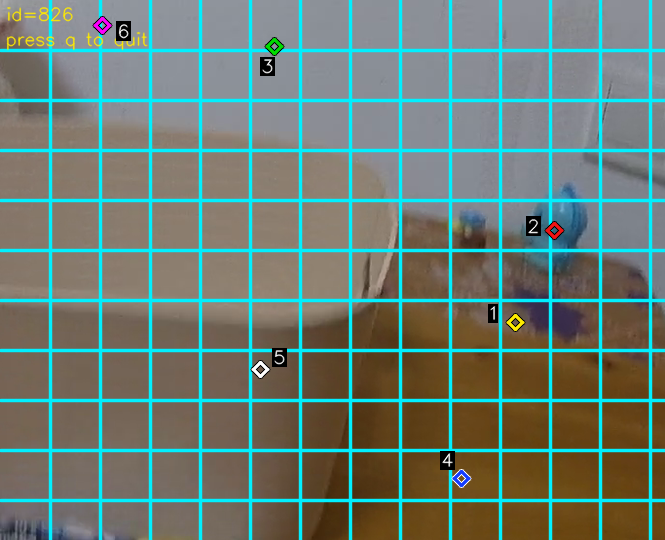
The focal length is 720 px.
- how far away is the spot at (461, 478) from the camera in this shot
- 33.2 centimeters
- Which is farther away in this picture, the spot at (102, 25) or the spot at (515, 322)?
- The spot at (102, 25)
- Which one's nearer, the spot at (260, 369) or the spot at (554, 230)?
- The spot at (260, 369)
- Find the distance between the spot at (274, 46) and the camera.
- 62.5 centimeters
